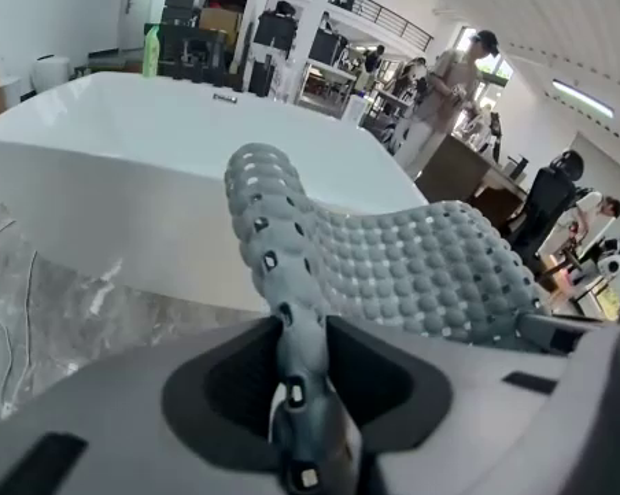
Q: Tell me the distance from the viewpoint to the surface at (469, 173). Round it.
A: 4 ft.
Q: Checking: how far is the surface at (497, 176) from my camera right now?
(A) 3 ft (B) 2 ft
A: A
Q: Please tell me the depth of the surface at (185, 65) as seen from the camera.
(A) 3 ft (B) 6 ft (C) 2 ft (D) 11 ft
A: B
